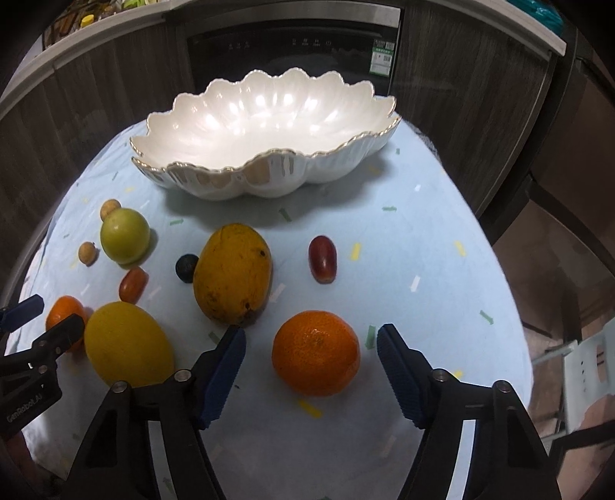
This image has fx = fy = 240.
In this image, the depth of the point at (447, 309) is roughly fifteen centimetres.
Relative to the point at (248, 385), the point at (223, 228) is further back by three centimetres.
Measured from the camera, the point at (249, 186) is fifteen centimetres away.
